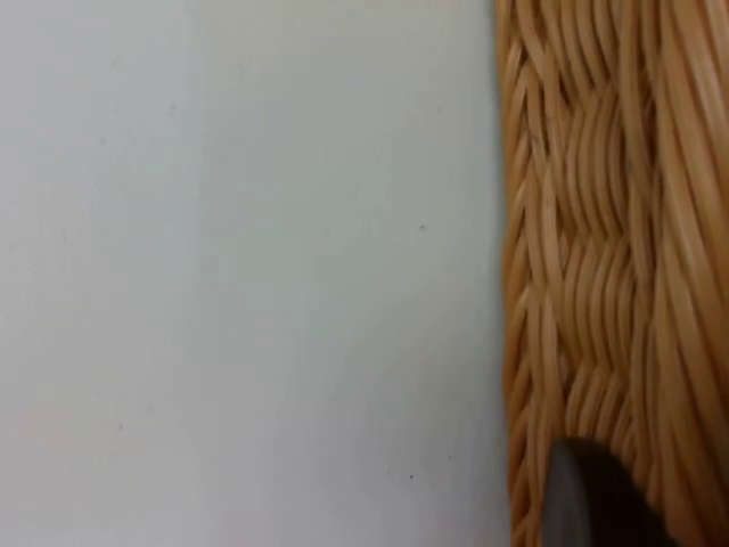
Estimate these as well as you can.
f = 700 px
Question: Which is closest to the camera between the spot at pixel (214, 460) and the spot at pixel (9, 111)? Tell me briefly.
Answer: The spot at pixel (9, 111) is nearer the lens.

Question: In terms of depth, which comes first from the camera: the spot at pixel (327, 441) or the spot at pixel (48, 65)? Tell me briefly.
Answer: Looks like the spot at pixel (48, 65).

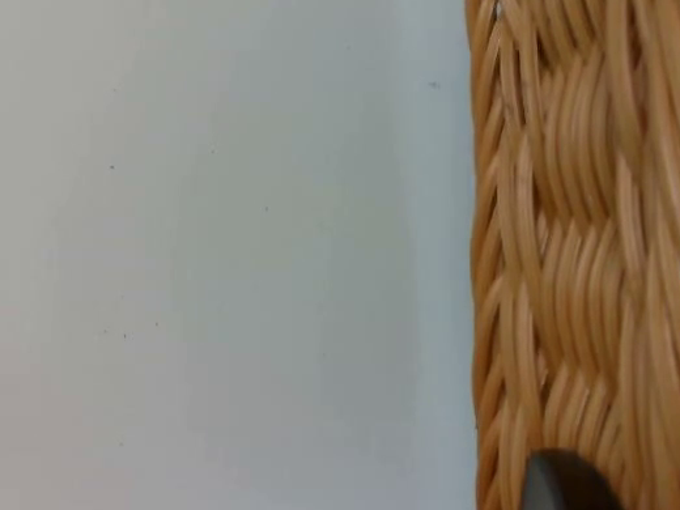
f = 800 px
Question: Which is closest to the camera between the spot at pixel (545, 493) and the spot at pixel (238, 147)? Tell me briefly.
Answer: The spot at pixel (545, 493) is nearer the lens.

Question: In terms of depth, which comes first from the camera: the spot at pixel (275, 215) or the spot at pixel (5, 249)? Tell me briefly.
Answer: Looks like the spot at pixel (5, 249).

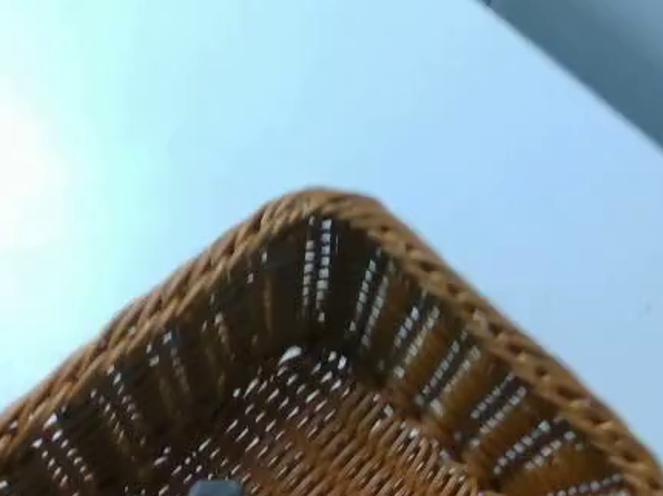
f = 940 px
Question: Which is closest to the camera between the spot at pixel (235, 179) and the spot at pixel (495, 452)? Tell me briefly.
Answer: The spot at pixel (495, 452) is nearer the lens.

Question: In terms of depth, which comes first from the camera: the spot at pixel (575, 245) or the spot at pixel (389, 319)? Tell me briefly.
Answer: Looks like the spot at pixel (389, 319).

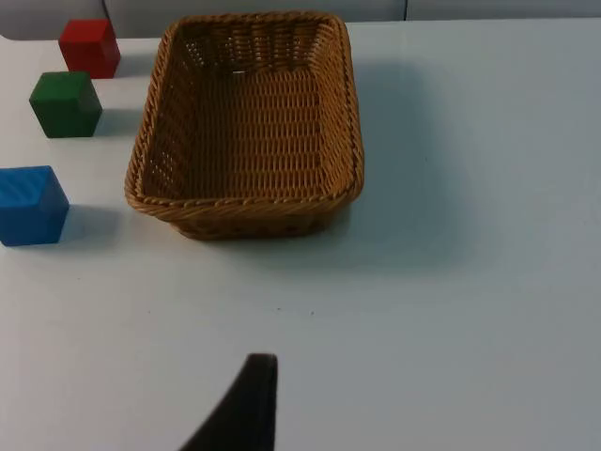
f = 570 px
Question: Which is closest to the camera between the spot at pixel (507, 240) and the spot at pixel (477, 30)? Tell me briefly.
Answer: The spot at pixel (507, 240) is nearer the lens.

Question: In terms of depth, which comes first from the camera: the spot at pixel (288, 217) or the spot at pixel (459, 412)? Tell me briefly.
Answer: Looks like the spot at pixel (459, 412).

